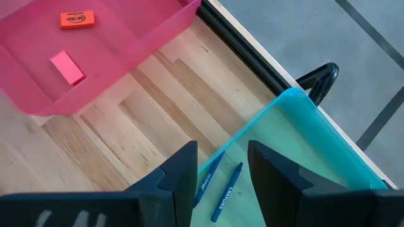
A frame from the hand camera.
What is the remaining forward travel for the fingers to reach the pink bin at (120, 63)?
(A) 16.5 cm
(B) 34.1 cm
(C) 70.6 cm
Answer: A
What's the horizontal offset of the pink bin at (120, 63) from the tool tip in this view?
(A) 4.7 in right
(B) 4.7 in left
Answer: B
